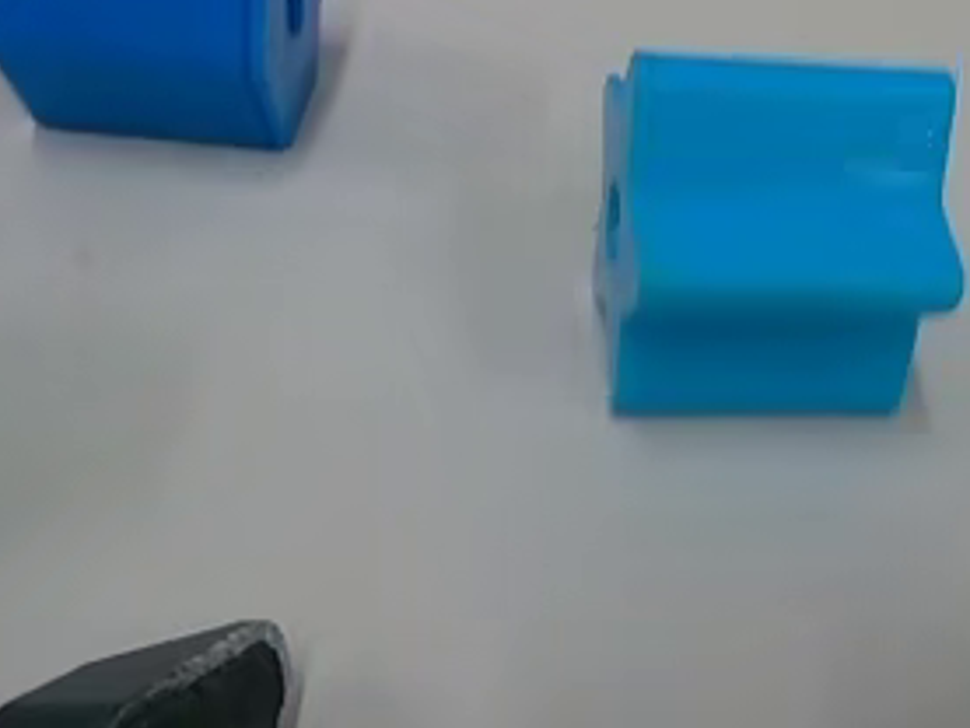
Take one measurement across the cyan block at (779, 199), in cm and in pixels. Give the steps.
Physical size ≈ 3.3 cm
Opposite edges: (779, 61), (779, 411)
Apparent size = 411 - 61 = 350 px
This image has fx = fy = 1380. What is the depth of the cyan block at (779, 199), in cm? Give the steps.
Depth = focal length × physical size / apparent size = 1380 × 3.3 / 350 = 13.0 cm
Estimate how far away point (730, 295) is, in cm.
12.2
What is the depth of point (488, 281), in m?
0.15
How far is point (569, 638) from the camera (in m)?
0.12
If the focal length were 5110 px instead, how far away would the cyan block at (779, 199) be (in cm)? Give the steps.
Depth = focal length × physical size / apparent size = 5110 × 3.3 / 350 = 48.2 cm
